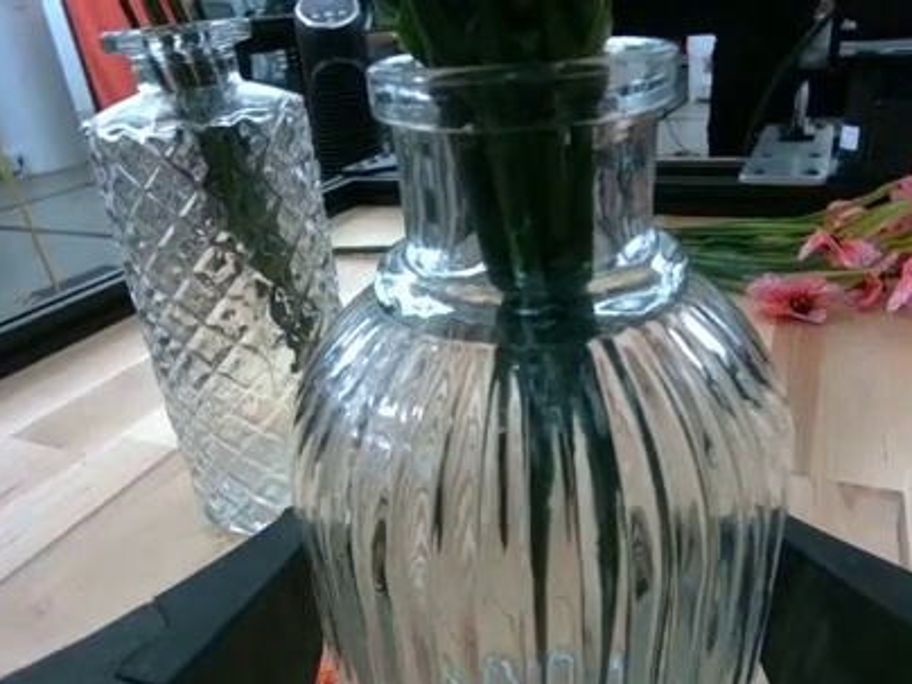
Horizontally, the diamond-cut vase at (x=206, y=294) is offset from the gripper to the left.
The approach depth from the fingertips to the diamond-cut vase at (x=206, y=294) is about 9 centimeters.
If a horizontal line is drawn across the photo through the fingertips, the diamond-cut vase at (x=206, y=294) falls above it.
